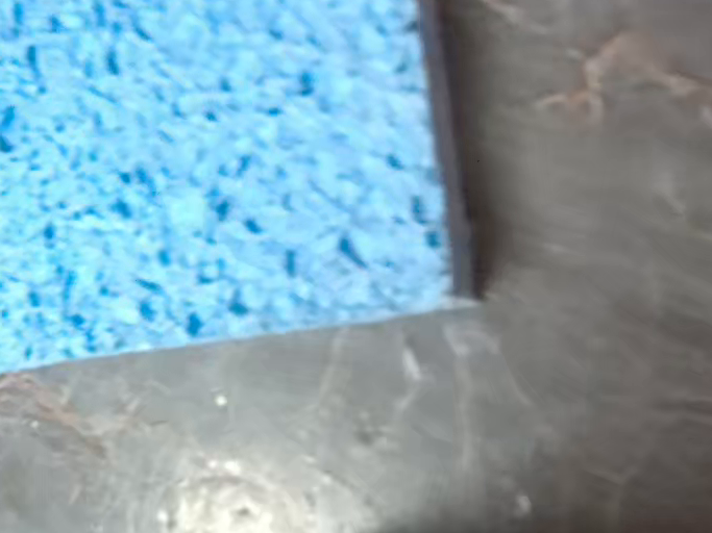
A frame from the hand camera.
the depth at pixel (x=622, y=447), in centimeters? I'd say 9.0 centimeters.
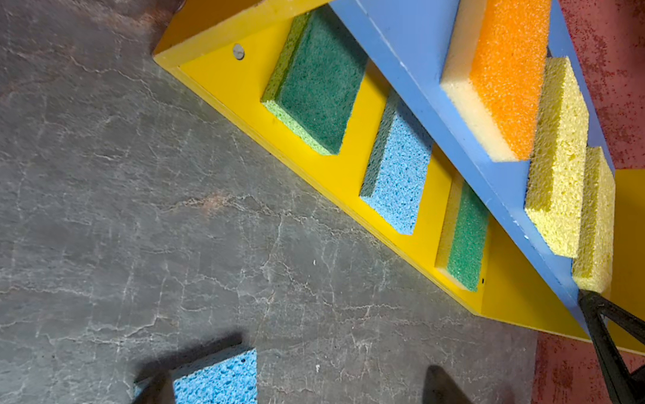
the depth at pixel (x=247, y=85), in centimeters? I'd say 26.6 centimeters.
